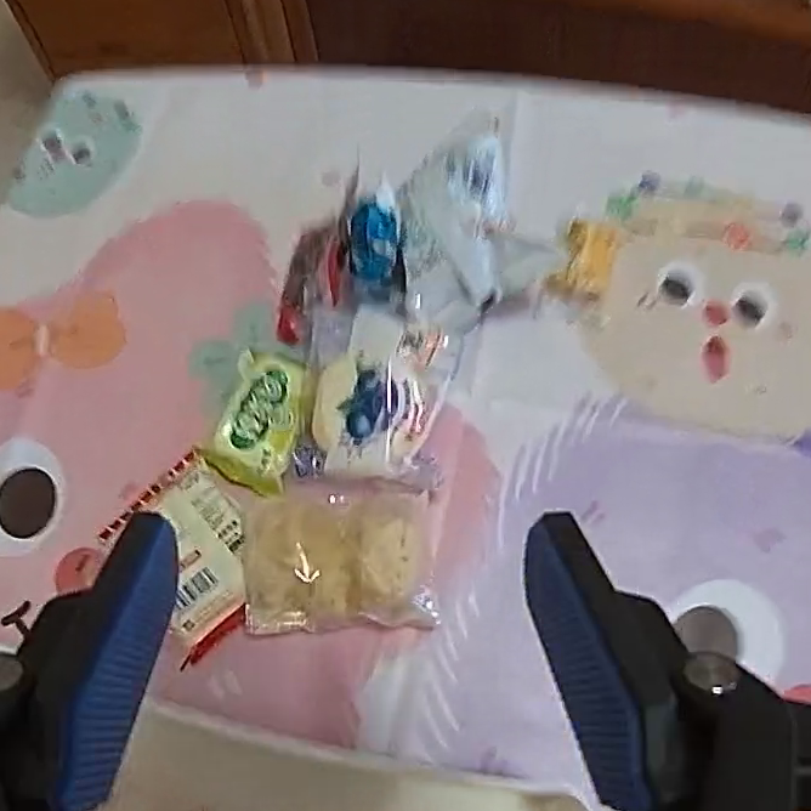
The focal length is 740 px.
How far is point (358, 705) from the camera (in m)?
0.308
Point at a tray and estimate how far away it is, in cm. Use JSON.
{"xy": [469, 797], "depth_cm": 27.9}
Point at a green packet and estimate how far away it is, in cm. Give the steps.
Pixel: (262, 408)
Edges: (236, 482), (289, 355)
Size in the image = sqrt((289 - 236)^2 + (482 - 355)^2) = 138 px
Physical size ≈ 6.8 cm
Depth = focal length * physical size / size in the image = 740 * 6.8 / 138 = 36.5 cm
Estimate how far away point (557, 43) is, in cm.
109.6
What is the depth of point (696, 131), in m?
0.436
